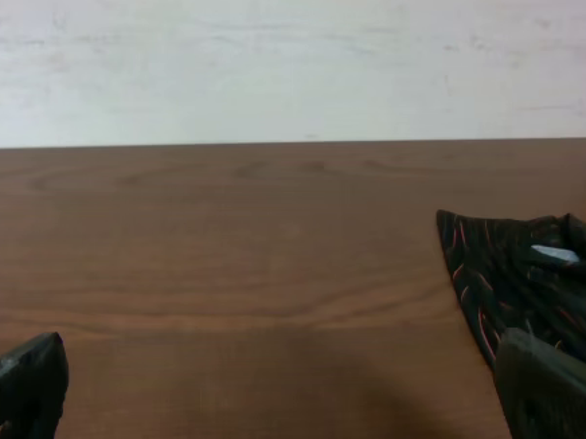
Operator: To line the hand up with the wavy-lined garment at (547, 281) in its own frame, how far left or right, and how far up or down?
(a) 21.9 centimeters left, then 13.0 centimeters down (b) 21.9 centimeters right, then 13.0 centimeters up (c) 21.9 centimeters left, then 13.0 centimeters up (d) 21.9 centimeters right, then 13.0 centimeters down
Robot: d
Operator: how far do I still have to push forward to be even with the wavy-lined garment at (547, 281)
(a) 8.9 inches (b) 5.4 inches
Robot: a
